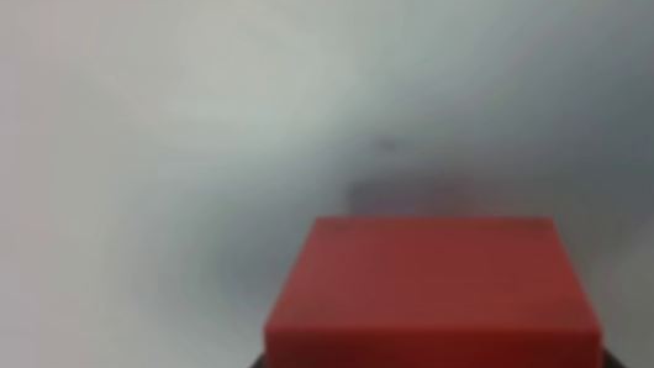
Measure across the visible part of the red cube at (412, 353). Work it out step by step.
Physical size ≈ 4.5 cm
Edge pixels: (265, 353), (601, 353)
Size in pixels = 601 - 265 = 336 px
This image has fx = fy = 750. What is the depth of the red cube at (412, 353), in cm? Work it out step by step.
Depth = focal length * physical size / size in pixels = 750 * 4.5 / 336 = 10.0 cm
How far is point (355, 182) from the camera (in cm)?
13.1
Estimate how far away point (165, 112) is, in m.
0.128
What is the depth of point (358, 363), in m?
0.101
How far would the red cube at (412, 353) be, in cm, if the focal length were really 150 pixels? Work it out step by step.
Depth = focal length * physical size / size in pixels = 150 * 4.5 / 336 = 2.0 cm
